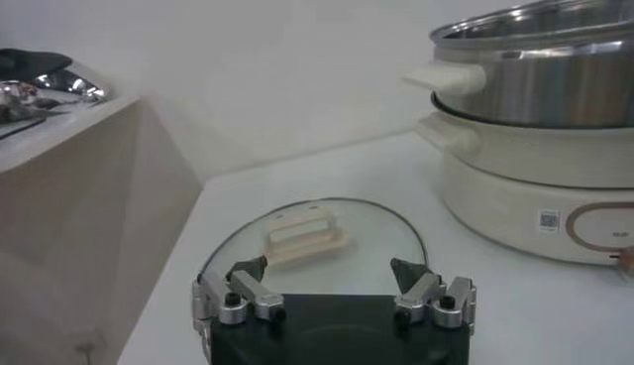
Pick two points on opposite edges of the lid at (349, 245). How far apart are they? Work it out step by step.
Real size: about 27.4 cm
Edge pixels: (222, 243), (423, 247)
Size in the image = sqrt((423 - 222)^2 + (247 - 243)^2) = 201 px
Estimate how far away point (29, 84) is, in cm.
54.0
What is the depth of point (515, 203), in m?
0.320
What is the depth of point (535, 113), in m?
0.266
